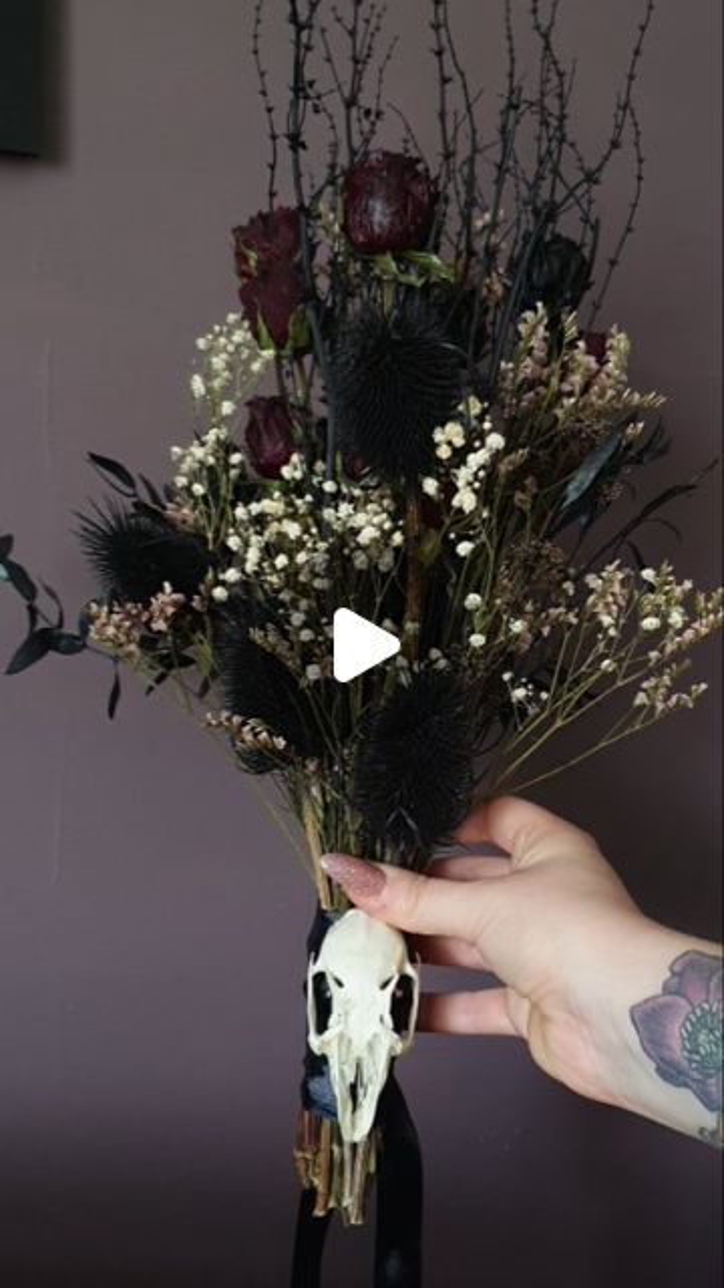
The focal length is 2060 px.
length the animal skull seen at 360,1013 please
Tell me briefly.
About 82 mm.
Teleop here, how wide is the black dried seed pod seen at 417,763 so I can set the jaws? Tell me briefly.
That'd be about 41 mm.
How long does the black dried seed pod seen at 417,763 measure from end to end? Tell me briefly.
around 63 mm
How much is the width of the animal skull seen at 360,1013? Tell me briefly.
38 mm or so.
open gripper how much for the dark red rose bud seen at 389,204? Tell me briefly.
Something like 31 mm.
